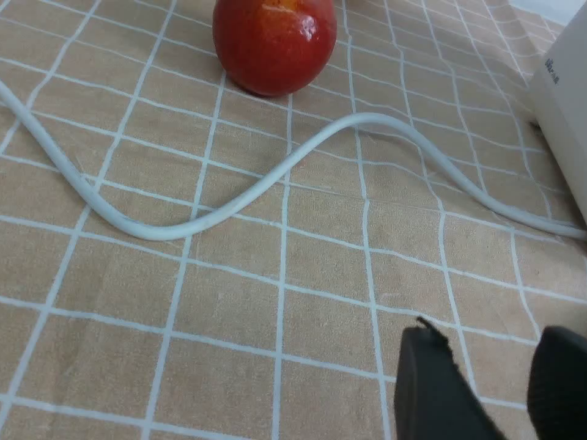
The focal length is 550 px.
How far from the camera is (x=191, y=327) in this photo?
8.68 inches

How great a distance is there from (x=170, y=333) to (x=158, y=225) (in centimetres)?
5.6

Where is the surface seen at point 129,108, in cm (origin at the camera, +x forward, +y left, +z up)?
(29.8, 8.9, 6.1)

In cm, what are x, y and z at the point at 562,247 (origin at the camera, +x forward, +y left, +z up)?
(36.4, -17.4, -1.8)

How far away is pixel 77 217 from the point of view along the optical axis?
0.768 feet

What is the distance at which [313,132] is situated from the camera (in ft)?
1.16

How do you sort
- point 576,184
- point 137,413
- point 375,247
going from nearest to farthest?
point 137,413
point 375,247
point 576,184

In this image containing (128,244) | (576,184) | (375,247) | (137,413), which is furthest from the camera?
(576,184)

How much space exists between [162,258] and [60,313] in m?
0.05

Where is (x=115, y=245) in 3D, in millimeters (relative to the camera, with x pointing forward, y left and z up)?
(232, 75, -11)

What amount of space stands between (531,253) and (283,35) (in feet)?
0.66

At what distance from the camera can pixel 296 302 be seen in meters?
0.25

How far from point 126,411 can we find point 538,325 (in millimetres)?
221

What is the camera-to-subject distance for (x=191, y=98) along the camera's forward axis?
12.92 inches

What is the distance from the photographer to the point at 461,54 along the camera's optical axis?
20.67 inches

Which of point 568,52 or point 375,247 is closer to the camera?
point 375,247

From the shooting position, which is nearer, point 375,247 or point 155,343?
point 155,343

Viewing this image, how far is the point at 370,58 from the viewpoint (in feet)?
1.50

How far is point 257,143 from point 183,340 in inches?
5.68

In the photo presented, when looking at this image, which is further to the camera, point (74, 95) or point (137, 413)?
point (74, 95)

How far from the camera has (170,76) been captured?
334mm

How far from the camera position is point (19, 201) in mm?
227
